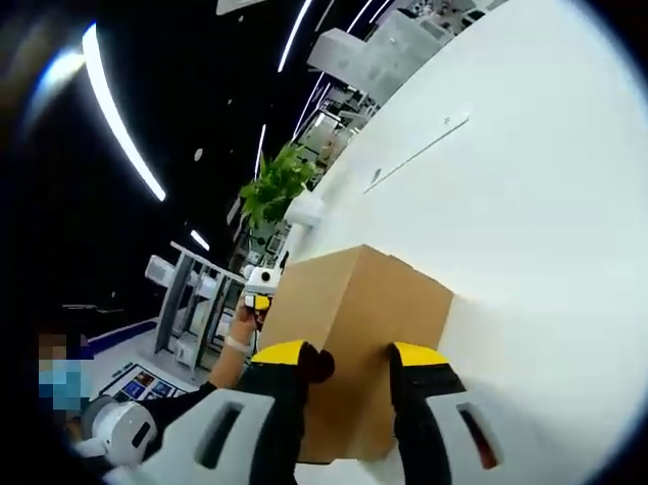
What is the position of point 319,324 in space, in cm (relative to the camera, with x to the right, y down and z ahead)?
(-0.3, 4.6, 11.6)

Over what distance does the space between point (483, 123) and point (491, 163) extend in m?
0.08

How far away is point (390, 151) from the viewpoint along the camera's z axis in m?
0.45

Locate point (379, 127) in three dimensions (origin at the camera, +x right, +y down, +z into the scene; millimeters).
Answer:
(186, -404, 659)

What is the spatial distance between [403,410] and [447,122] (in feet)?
1.18

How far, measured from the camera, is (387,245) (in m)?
0.29

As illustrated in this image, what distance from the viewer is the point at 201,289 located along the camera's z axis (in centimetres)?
130.0

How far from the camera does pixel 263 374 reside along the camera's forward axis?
7.7cm

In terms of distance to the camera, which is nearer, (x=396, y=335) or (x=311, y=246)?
(x=396, y=335)

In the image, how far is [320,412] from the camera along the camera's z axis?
96mm

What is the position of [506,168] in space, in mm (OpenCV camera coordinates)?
(164, -70, 134)

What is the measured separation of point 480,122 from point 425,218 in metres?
0.15

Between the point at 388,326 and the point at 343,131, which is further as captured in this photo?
the point at 343,131

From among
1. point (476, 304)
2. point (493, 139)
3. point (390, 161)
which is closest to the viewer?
point (476, 304)

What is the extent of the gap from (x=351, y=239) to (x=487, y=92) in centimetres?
36.5

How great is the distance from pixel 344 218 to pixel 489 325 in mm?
449

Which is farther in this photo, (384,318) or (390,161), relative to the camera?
(390,161)

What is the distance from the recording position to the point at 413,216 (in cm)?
25.6

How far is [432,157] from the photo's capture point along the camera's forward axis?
0.879ft

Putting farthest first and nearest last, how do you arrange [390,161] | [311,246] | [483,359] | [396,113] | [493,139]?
[311,246] > [396,113] > [390,161] > [493,139] > [483,359]

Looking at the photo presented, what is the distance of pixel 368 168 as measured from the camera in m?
0.54

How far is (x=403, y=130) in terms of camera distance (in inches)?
16.87
